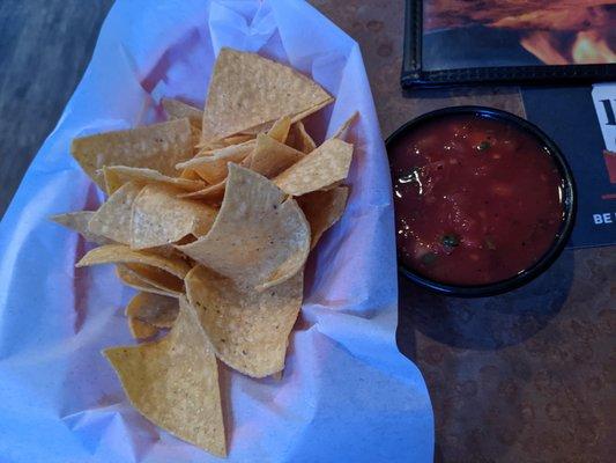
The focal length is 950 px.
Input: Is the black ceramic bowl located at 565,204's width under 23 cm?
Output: Yes.
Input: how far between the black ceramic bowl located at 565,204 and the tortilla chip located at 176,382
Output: ~24.6 cm.
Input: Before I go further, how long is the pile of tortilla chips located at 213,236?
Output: ~22.0 cm.
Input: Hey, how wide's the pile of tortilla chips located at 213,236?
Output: ~14.7 cm.
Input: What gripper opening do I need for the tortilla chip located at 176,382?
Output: ~7.4 cm.
